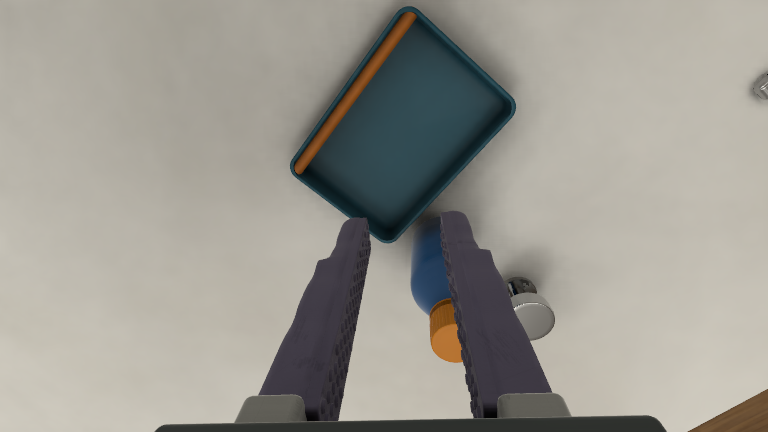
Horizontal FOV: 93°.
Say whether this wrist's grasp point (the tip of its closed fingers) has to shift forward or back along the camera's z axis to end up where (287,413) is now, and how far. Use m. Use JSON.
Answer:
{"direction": "back", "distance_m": 0.097}

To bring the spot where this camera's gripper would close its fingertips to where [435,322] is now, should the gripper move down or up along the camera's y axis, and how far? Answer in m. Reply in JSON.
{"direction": "down", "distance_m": 0.053}

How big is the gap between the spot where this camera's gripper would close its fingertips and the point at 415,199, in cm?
12.8

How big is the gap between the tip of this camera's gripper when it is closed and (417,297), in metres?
0.089

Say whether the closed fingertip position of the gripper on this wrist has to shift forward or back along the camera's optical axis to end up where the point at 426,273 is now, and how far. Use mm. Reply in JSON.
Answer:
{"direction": "forward", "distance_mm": 69}

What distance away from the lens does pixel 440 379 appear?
371 millimetres

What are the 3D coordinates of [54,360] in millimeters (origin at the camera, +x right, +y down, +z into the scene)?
(-367, 161, 406)

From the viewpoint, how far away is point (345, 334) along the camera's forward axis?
0.338 ft

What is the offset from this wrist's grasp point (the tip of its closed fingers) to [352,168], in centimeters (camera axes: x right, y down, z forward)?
(-3.5, -4.5, 12.0)

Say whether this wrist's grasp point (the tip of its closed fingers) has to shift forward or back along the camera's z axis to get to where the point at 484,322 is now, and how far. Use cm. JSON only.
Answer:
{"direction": "back", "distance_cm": 7.6}

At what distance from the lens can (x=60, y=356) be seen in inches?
15.86

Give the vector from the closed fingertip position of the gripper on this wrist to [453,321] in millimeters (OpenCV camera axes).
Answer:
(28, 50, 28)

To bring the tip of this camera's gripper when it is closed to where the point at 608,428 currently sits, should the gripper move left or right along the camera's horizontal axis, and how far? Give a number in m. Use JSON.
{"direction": "right", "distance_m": 0.023}

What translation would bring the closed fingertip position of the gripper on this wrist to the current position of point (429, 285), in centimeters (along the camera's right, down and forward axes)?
(1.9, 3.7, 6.3)

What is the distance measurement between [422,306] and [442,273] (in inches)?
1.07

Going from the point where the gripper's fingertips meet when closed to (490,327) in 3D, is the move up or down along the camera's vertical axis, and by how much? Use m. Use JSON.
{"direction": "down", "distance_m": 0.021}

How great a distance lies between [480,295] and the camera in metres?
0.102

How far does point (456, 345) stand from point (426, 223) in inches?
4.53

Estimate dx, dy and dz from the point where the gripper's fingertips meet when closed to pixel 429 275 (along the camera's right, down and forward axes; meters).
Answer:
(0.020, 0.031, 0.066)

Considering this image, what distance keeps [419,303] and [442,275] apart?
28 mm
